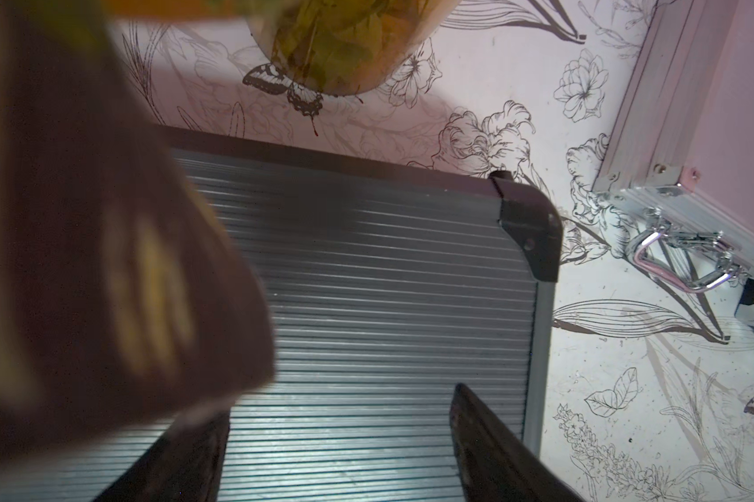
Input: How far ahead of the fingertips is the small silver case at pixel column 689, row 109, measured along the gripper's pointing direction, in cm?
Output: around 19.2 cm
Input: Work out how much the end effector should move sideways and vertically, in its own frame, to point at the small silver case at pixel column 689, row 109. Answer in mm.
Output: right: 280 mm, then up: 62 mm
